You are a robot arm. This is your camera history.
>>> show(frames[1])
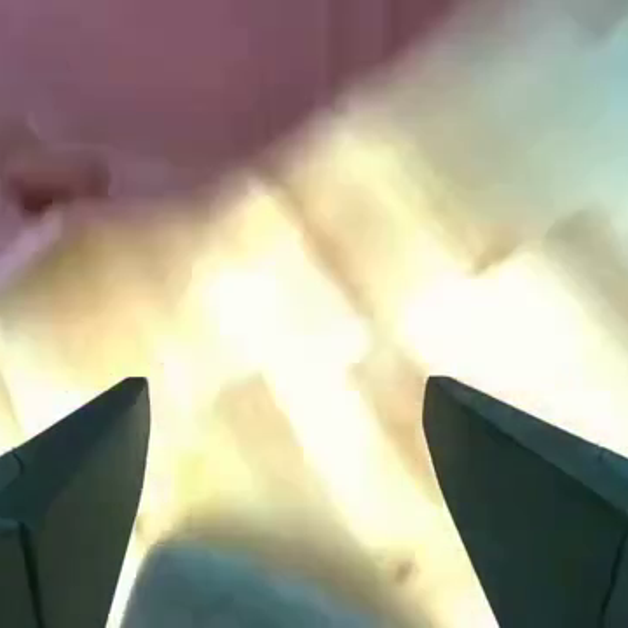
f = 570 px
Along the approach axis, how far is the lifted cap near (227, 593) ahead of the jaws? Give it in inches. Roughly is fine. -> It's 3 inches.
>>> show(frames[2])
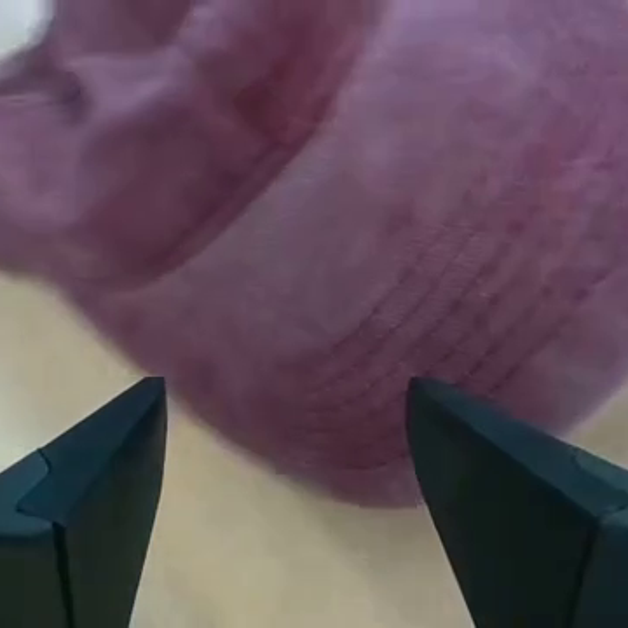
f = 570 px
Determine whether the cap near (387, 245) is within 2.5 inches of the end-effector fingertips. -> Yes
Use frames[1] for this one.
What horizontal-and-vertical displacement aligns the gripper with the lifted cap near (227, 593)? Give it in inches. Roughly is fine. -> Needs 1 inch left and 5 inches down to point at the lifted cap near (227, 593).
